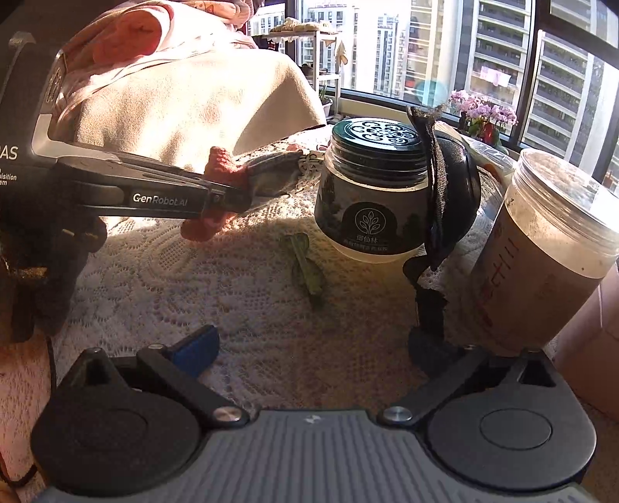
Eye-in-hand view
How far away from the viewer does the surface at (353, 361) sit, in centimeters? The distance from the camera to the surface at (353, 361) is 14.3 centimeters.
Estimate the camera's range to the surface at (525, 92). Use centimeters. Along the camera's viewing axis, the surface at (525, 92) is 119.7 centimeters out.
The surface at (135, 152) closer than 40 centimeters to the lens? Yep
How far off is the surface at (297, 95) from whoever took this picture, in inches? In camera coordinates, the surface at (297, 95) has a depth of 12.2 inches.
